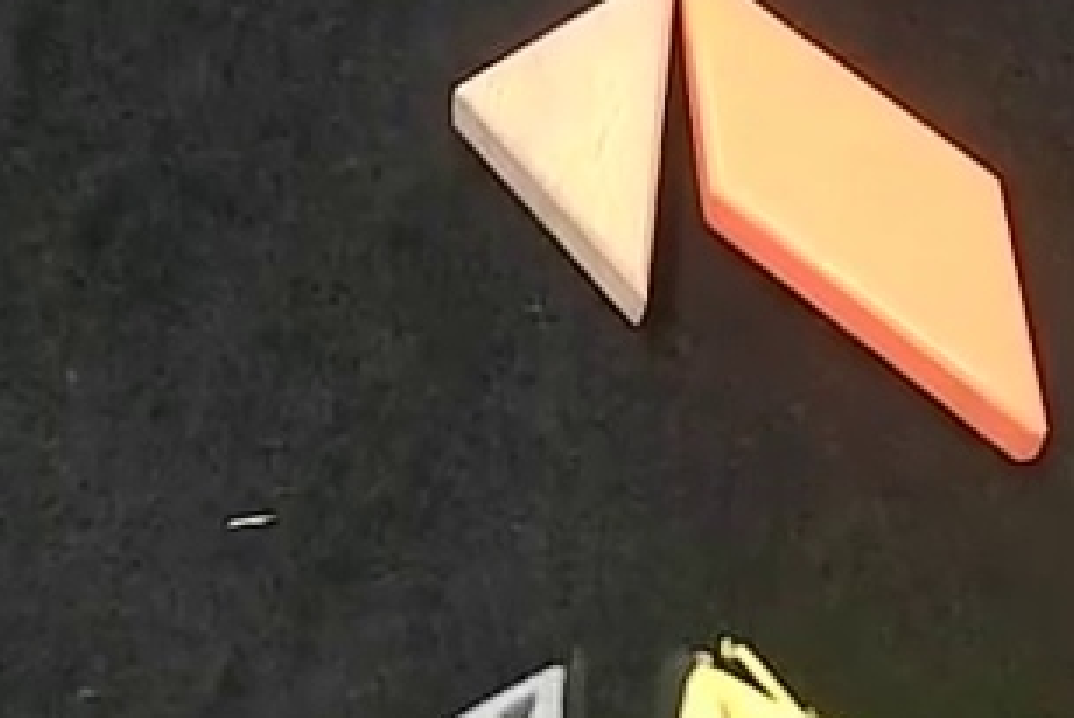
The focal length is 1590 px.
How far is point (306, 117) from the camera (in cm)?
19.3
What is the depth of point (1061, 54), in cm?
20.7
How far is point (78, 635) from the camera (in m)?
0.167
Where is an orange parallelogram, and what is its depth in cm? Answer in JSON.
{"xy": [865, 239], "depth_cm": 18.4}
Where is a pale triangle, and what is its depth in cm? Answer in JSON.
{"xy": [582, 134], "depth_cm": 18.9}
